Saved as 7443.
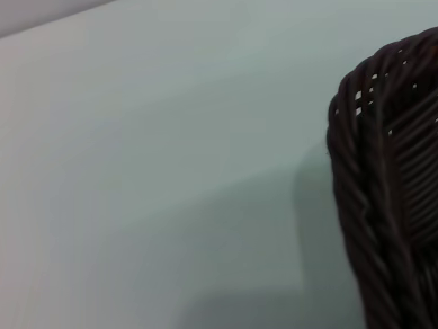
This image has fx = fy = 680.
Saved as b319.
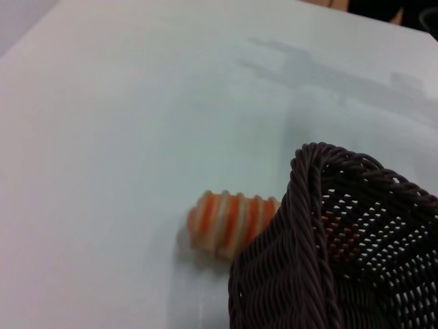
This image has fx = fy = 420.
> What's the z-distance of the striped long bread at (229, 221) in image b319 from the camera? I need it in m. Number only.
0.334
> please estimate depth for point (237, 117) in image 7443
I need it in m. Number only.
0.382
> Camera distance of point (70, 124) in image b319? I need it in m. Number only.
0.435
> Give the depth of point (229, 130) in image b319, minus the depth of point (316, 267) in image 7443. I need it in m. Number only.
0.125
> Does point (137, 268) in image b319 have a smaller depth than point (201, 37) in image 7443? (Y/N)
Y
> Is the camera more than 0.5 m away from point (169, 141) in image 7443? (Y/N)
N
